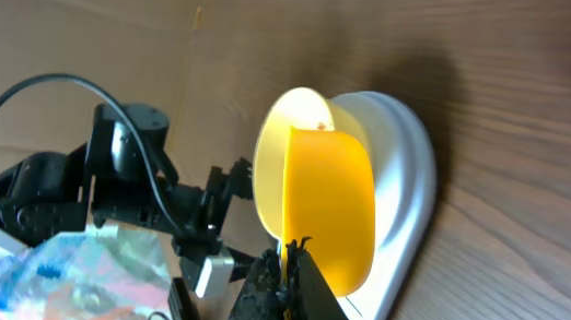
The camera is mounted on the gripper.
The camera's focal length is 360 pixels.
1. Of the two, pixel (410, 47) and pixel (467, 267), which is closest to the camera?
Pixel (467, 267).
2. At what distance from the camera does pixel (98, 307) appear?
110.3 cm.
3. Please tell me whether pixel (73, 308) or pixel (504, 155) is farther from the camera.
Pixel (73, 308).
4. Need to know the nearer one: pixel (189, 64) or pixel (453, 120).
Pixel (453, 120).
5. Q: distance between pixel (73, 308) and pixel (467, 267)?
120.1 cm.
